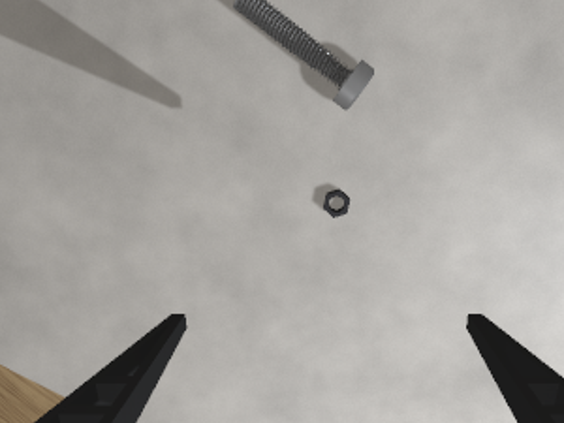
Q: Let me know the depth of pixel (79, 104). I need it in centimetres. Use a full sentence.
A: Pixel (79, 104) appears at a camera distance of 23 centimetres.
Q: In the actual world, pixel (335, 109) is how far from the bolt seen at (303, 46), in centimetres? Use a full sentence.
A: The bolt seen at (303, 46) lies at a distance from pixel (335, 109) of about 4 centimetres.
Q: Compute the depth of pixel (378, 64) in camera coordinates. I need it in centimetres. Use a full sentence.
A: The range from the camera to pixel (378, 64) is 21 centimetres.
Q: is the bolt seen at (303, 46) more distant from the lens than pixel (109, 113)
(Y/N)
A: N
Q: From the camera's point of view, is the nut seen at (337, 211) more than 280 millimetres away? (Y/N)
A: N
